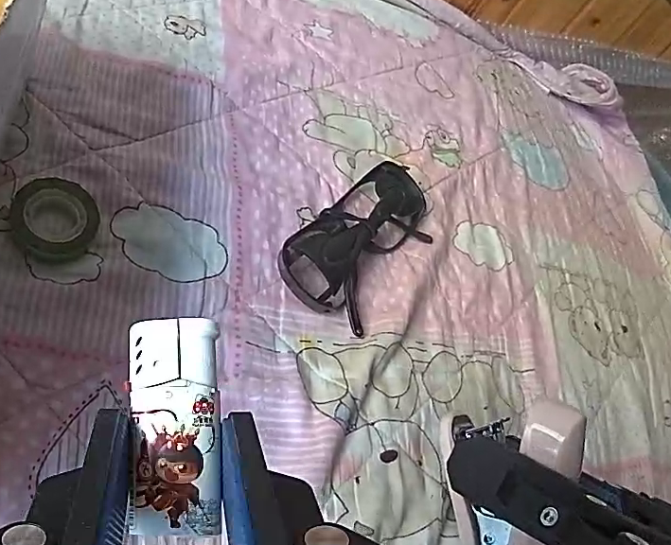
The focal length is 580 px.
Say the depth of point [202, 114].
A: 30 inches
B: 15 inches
B

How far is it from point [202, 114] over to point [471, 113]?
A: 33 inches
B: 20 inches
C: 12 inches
C

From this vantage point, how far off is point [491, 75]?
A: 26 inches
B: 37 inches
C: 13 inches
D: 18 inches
A

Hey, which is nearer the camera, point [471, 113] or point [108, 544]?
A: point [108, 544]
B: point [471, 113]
A

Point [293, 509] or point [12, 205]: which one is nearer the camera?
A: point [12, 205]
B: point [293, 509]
B

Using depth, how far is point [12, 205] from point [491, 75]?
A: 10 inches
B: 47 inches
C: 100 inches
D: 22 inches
D

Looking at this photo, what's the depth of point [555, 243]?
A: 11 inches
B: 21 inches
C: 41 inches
B

